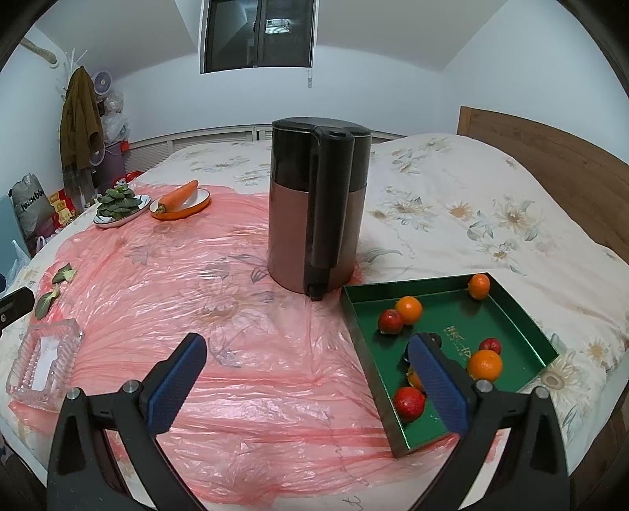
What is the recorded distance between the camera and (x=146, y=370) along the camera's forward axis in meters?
0.201

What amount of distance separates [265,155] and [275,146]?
88.4 centimetres

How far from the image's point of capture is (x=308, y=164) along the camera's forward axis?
25.3 centimetres

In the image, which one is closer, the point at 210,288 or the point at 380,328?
the point at 380,328

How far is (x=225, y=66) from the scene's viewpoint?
55.76 inches

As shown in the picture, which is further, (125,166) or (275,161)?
(125,166)

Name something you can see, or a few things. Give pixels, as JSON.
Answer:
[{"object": "green tray", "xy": [523, 314]}]

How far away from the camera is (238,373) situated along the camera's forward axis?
220 millimetres

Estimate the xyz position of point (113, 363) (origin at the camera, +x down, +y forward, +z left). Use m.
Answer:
(0.118, 0.198, 0.230)

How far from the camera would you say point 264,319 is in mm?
292

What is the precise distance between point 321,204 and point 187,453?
0.261m

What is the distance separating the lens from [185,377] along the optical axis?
0.079 metres

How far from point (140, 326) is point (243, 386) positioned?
0.167 meters

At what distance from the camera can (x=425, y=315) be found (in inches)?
12.27

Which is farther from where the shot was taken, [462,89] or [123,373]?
[462,89]

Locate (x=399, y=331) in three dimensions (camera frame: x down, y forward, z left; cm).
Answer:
(8.3, 27.3, -11.1)

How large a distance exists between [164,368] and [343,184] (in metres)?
0.197

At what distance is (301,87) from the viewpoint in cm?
157.5
